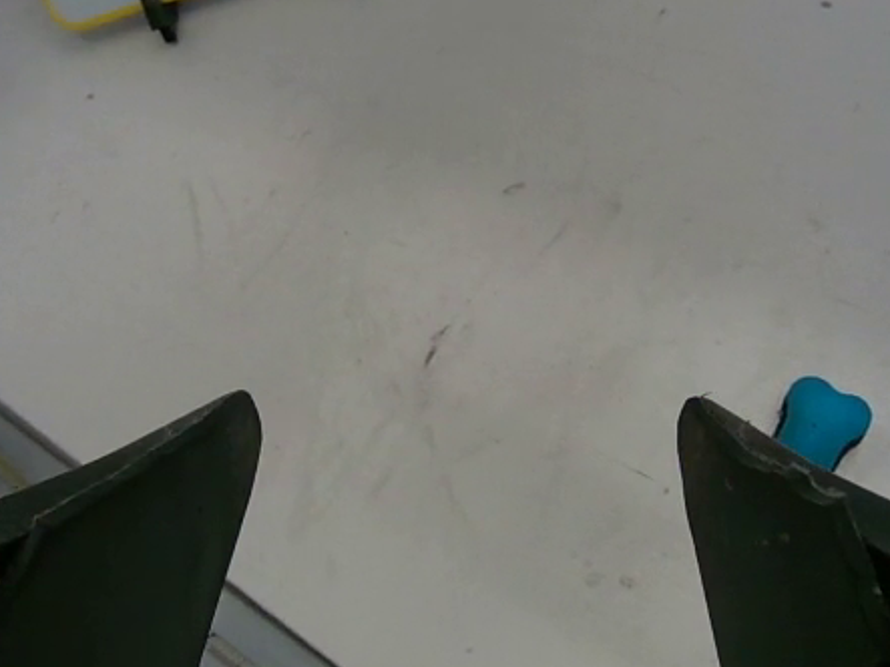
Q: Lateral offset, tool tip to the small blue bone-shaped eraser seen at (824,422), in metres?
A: Right by 0.157 m
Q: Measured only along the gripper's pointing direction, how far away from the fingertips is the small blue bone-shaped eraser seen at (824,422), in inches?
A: 4.5 in
